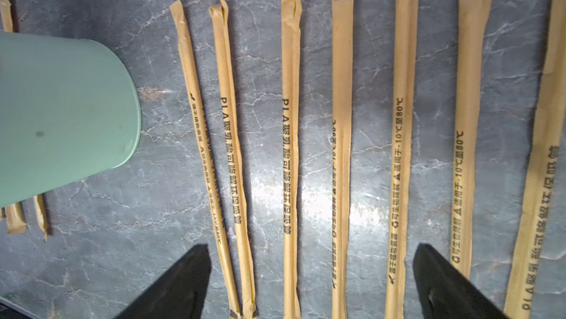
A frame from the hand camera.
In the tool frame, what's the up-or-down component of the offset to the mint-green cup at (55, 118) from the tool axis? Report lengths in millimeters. A correction of 26 millimeters up.
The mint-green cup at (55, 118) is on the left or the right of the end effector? My answer: left.
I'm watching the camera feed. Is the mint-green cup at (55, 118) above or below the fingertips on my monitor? The mint-green cup at (55, 118) appears above the fingertips in the camera image.
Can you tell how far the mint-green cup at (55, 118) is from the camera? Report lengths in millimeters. It's roughly 145 millimeters from the lens.
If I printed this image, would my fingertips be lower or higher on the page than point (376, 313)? The fingertips are higher in the image.
